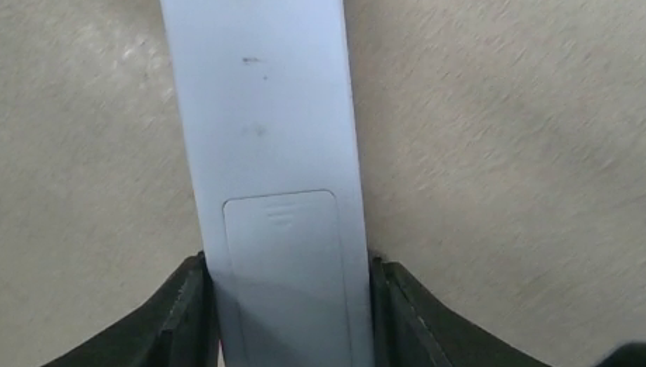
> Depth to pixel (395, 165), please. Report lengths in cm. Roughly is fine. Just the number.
15
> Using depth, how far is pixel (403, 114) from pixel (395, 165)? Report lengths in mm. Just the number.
13
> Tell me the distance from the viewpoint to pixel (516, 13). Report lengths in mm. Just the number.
131
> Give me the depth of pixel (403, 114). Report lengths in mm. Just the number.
143
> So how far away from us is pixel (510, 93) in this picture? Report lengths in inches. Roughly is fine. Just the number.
5
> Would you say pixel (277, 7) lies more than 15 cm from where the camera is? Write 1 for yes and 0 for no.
0
